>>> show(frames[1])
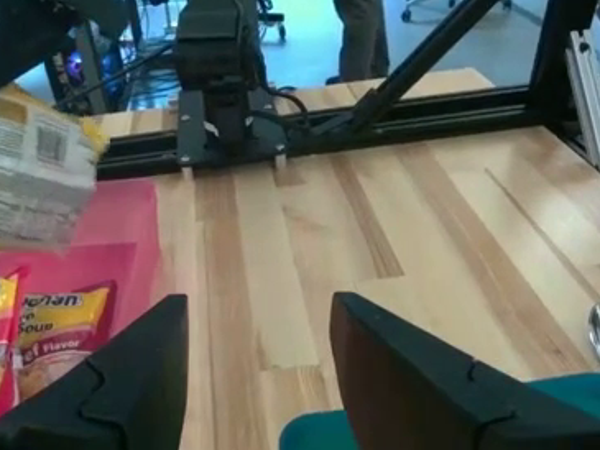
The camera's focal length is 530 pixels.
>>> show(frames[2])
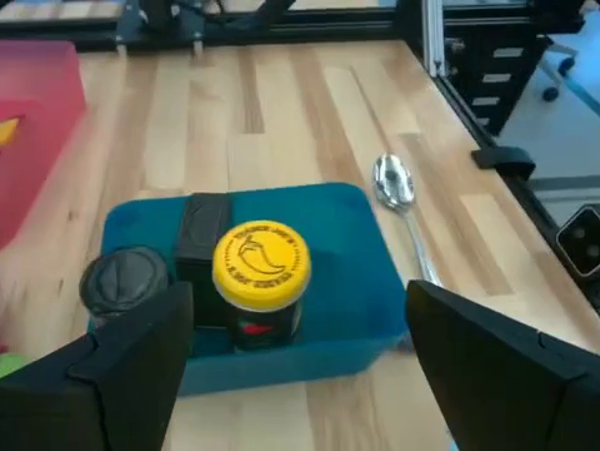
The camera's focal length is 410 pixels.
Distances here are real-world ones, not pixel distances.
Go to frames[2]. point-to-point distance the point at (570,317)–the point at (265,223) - 25.8 cm.
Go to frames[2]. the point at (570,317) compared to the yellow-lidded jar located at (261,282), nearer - The yellow-lidded jar located at (261,282).
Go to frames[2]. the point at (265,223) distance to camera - 21.6 cm.
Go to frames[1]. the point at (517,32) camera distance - 314.7 cm.
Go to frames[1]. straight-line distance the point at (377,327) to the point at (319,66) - 287.3 cm.
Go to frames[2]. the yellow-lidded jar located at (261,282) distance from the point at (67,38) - 56.9 cm.
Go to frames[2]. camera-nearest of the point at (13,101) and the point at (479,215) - The point at (479,215).
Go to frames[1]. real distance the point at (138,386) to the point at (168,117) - 70.0 cm.
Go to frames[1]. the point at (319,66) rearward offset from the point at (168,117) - 211.2 cm.
